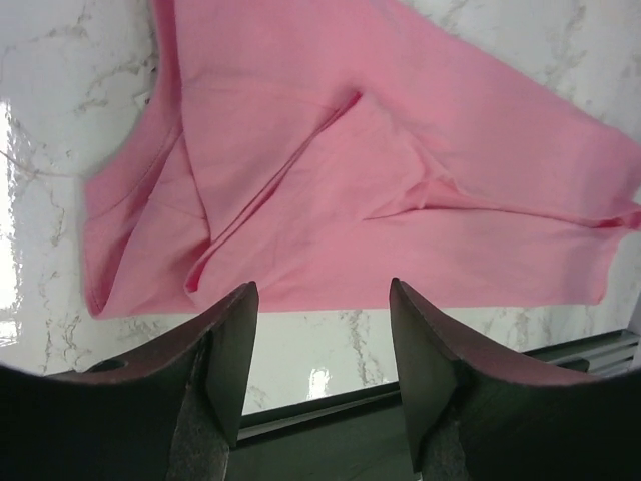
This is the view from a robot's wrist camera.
Operator: What's farther from the viewpoint: the spot at <332, 362> or the spot at <107, 223>?
Robot: The spot at <332, 362>.
Operator: Please tell me the depth of the spot at <293, 31> as seen from the camera. In cm, please.
Robot: About 24.3 cm.
Operator: Where along the depth axis is the spot at <121, 54>, counting from the camera, in cm?
Robot: About 20.1 cm.
Operator: How distant is the spot at <107, 223> from the spot at <41, 172>, in cm?
Robot: About 4.0 cm.
Operator: Range to the spot at <199, 51>, in cm?
Robot: About 21.9 cm.
Operator: Measure how far the spot at <199, 51> and the spot at <195, 210> are from each other. In cm, please.
Robot: About 9.2 cm.
Operator: Depth of the spot at <195, 210> from the viewer, in cm?
Robot: About 24.3 cm.
Operator: Tell me the distance between the camera and the spot at <41, 172>. In cm, please.
Robot: About 19.8 cm.
